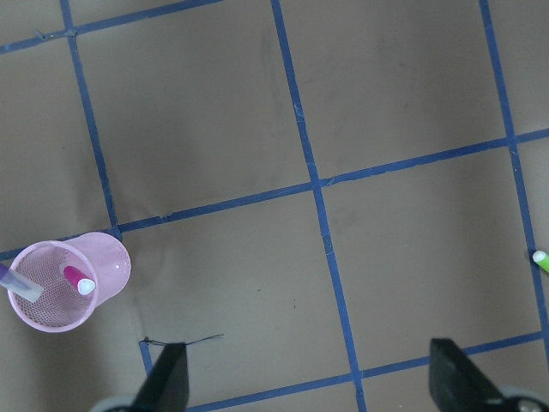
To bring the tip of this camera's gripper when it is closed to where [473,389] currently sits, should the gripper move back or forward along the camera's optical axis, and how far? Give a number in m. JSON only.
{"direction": "back", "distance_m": 0.049}

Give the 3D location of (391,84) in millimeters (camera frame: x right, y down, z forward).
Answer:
(136, -144, 471)

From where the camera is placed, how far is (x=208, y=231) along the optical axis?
18.99 inches

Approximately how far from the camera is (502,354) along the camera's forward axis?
487 millimetres

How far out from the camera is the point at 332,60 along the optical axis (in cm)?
47.0

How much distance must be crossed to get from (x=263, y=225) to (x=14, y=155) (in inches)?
12.29

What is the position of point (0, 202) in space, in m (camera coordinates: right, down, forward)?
(-0.335, -0.004, 0.482)

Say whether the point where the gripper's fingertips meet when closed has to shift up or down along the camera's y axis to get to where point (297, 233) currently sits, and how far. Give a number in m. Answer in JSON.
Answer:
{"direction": "up", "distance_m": 0.025}

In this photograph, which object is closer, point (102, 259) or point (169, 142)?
point (102, 259)

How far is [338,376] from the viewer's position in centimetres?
49.1

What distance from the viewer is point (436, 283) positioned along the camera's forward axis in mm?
484

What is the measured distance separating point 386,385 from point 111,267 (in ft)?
1.17

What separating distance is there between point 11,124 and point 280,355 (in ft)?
1.41

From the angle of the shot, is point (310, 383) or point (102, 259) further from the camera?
point (310, 383)

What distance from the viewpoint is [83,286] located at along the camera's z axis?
0.37 meters

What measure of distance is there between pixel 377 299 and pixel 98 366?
1.162 feet

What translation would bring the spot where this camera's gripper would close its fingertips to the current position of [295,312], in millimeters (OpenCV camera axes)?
(12, 72, 327)

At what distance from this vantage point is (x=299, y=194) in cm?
47.9

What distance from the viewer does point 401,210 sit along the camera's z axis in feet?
1.57

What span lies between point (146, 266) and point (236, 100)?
22.7 centimetres

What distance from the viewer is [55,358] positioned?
49.3cm

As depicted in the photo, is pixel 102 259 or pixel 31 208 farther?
pixel 31 208

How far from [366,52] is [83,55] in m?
0.34

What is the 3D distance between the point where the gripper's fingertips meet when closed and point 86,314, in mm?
307

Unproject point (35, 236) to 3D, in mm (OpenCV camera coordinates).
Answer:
(-293, 37, 484)
